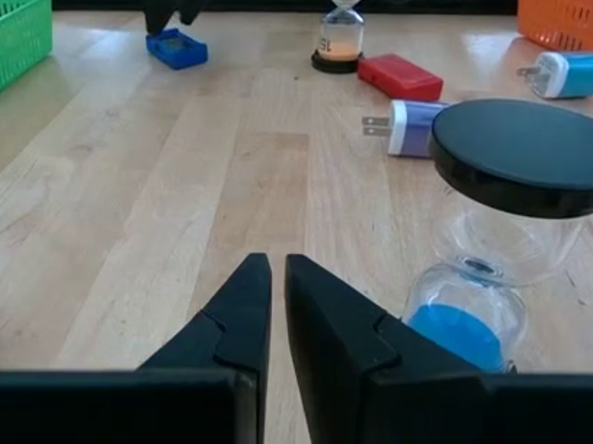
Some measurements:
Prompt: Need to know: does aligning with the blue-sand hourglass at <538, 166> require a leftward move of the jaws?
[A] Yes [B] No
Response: [B] No

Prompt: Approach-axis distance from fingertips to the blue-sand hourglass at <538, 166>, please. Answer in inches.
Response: 0.2 in.

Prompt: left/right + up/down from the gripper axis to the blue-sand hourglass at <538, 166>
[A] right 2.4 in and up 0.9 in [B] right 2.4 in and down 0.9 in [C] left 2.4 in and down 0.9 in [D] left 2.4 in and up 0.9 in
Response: [A] right 2.4 in and up 0.9 in

